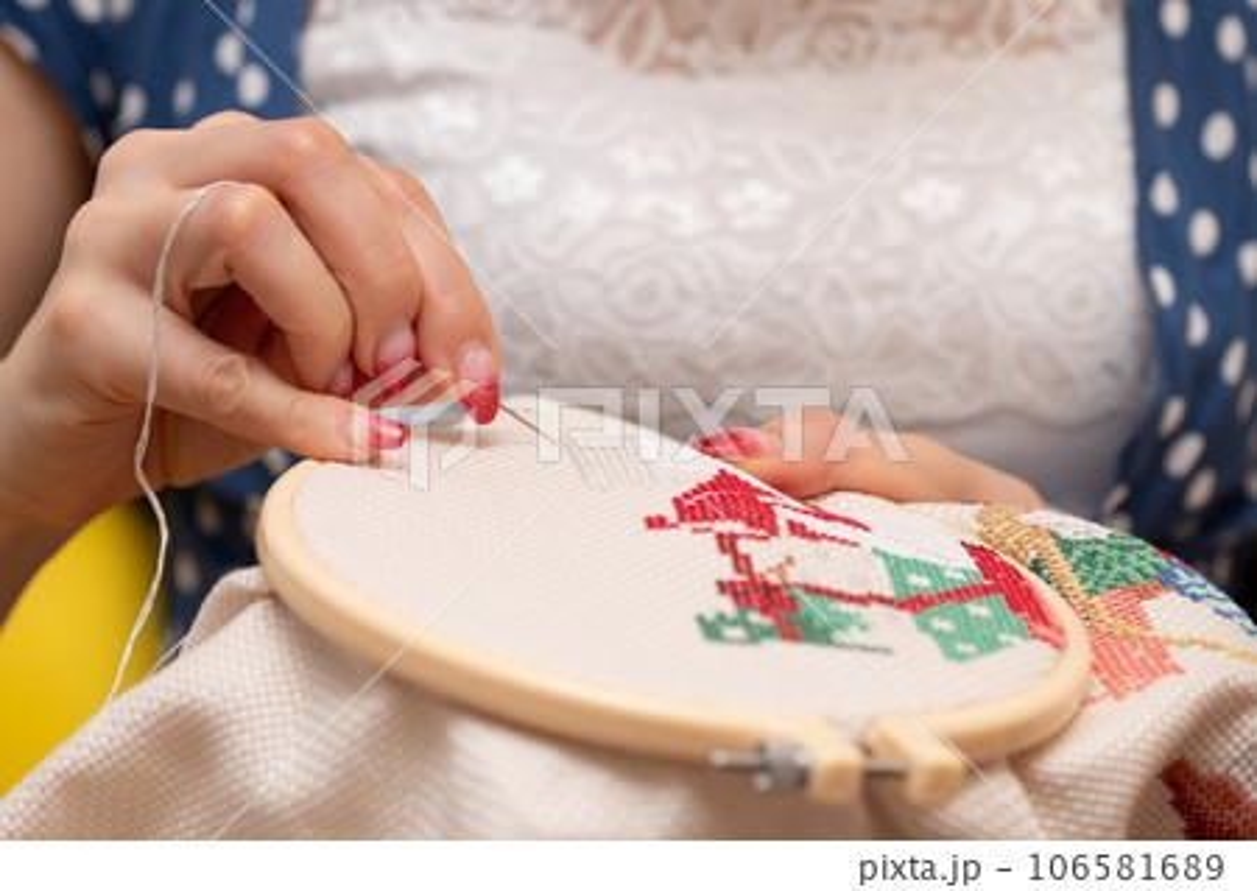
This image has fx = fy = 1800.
sensor-to-wooden embroidery hoop distance = 16.4 in
viewer distance to the surface at (576, 744) = 16.9 in
d(the wooden embroidery hoop @ (660, 719), the surface at (727, 680)) = 1.0 in
distance camera to the surface at (1252, 763) = 18.9 in
the surface at (727, 680) depth (from camera) = 17.1 in
the surface at (576, 744)–the surface at (1252, 763) distance = 7.3 in
the surface at (825, 682) camera depth = 17.4 in
